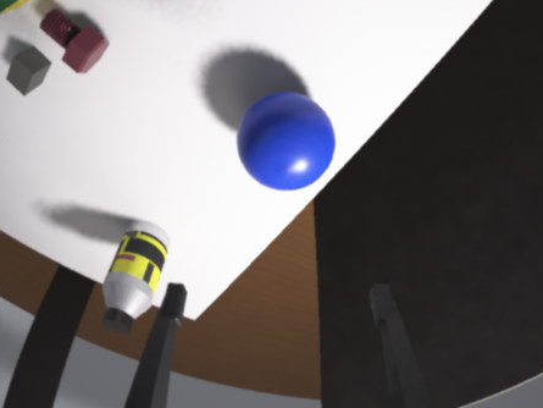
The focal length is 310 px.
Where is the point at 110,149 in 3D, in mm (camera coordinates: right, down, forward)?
(-149, -49, 255)

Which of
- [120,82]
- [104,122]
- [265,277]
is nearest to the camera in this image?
[120,82]

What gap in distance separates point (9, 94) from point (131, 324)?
0.26 metres

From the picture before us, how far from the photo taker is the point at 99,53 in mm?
181

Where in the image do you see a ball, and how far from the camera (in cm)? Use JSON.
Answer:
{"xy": [286, 142], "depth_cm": 17.1}

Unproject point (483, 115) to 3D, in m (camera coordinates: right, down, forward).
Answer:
(0.368, -0.153, 0.431)

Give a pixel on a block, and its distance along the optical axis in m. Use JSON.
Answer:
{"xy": [28, 70], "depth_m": 0.173}

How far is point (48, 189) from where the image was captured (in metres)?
0.30

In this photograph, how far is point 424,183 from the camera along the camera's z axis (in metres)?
0.52

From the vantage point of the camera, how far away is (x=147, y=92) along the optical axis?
0.709 feet

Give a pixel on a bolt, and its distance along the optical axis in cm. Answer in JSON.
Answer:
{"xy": [81, 44], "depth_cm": 16.1}

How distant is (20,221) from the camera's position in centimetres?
34.3

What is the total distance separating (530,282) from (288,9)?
15.13 inches

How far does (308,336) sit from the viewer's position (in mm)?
2579

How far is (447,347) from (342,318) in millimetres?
251

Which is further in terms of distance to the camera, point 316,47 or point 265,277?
point 265,277

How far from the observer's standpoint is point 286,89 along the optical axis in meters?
0.21

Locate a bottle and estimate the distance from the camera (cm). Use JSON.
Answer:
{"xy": [134, 274], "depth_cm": 27.0}

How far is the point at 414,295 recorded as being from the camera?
1.431 ft

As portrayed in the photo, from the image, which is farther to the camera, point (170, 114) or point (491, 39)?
point (491, 39)

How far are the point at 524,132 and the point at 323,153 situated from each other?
0.39 m
